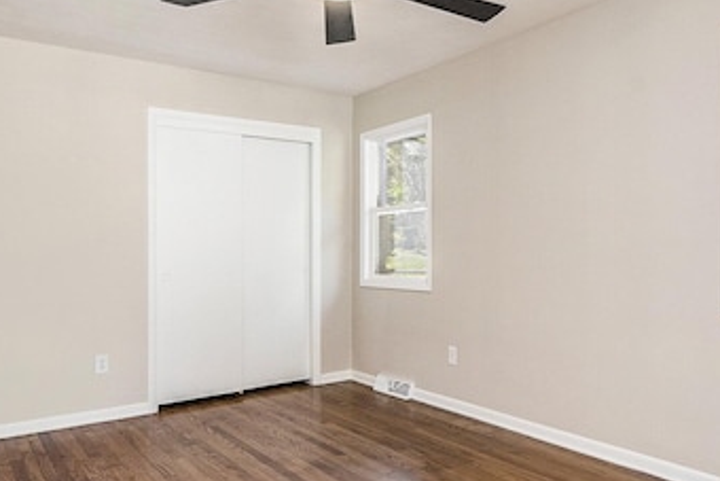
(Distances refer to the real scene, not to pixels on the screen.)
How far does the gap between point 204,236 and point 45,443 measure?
5.63 feet

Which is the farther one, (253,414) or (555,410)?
(253,414)

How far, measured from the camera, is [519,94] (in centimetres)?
393

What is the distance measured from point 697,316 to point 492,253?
1508mm

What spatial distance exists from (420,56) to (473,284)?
1.67 metres

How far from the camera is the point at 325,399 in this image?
4.97 meters

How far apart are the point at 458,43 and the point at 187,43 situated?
1781mm

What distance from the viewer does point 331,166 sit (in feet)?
18.3

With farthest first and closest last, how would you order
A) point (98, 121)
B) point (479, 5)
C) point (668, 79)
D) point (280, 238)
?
point (280, 238) → point (98, 121) → point (668, 79) → point (479, 5)

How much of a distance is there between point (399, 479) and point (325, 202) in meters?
2.84

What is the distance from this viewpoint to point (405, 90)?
501 centimetres

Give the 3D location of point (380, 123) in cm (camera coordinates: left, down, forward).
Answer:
(-20, -98, 531)

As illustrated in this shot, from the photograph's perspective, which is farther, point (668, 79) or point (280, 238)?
point (280, 238)

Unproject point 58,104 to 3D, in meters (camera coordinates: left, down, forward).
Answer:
(1.96, -0.90, 4.47)

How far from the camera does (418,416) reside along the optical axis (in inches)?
172

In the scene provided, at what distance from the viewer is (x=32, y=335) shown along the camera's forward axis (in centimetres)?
440

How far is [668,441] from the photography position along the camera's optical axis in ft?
9.87

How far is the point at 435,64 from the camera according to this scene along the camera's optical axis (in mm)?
4642

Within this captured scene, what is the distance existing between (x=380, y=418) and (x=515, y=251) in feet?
4.90

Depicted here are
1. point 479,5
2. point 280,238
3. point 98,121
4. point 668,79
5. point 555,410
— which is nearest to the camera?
point 479,5

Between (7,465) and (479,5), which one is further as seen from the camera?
(7,465)

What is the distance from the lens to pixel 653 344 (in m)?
3.08

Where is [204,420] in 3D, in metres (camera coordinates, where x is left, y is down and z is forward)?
(1.03, 1.23, 4.51)
